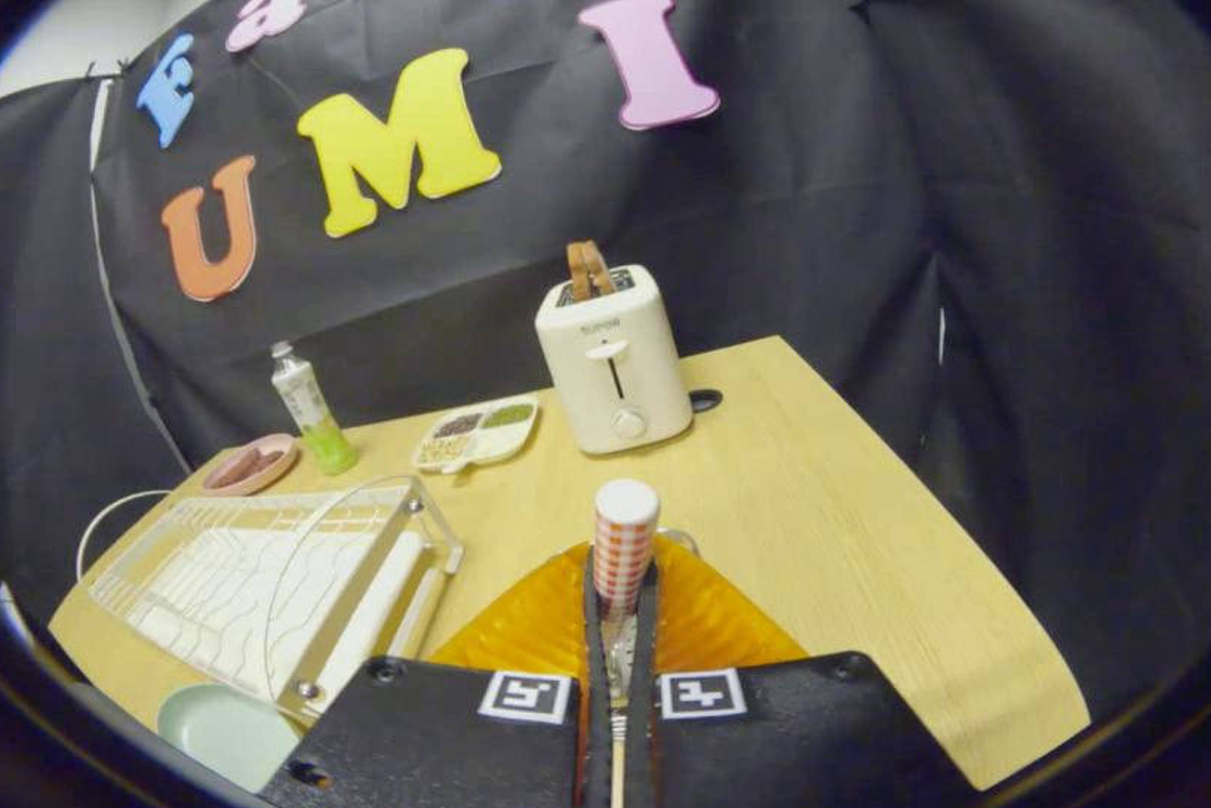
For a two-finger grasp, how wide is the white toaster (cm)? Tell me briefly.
About 11.3 cm across.
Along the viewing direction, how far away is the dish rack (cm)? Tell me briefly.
Maybe 28.4 cm.
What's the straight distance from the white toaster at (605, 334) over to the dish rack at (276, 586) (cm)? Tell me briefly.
Roughly 40.3 cm in a straight line.
